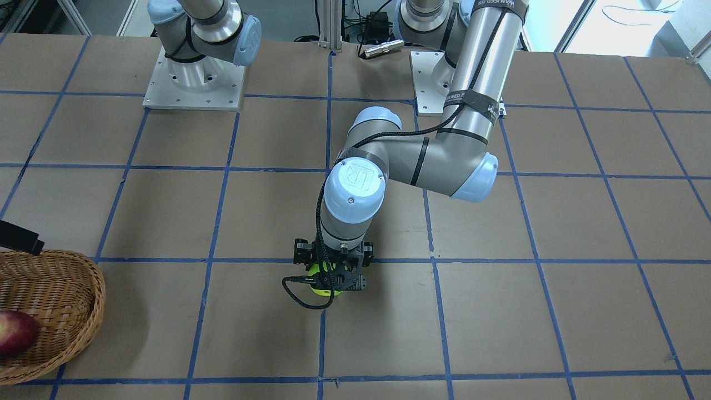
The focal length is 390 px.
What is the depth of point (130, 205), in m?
0.899
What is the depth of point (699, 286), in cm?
86.7
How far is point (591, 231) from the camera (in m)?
0.919
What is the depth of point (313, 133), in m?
1.027
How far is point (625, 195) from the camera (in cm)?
97.8
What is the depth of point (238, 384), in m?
0.721
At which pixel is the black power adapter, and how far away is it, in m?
(376, 24), 2.238 m
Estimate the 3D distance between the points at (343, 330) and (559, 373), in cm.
43.4
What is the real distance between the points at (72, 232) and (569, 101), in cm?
133.8
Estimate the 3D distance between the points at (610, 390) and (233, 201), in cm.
87.8
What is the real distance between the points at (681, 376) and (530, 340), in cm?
29.8
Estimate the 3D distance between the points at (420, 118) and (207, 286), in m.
0.689
